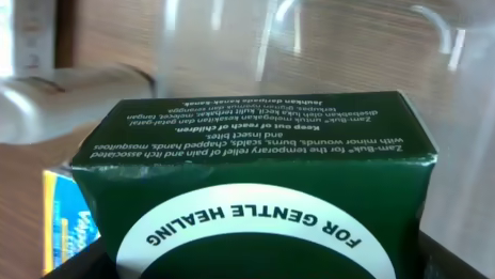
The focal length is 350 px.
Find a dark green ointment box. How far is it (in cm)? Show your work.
Position in the image: (255, 182)
Edges: (82, 192), (426, 192)
Apparent size = 426 − 82 = 344 px
Physical size ≈ 6.2 cm
Distance from the camera = focal length × physical size ÷ apparent size = 350 × 6.2 ÷ 344 = 6.3 cm
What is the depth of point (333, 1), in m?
0.210
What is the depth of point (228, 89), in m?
0.241
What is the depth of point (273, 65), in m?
0.228
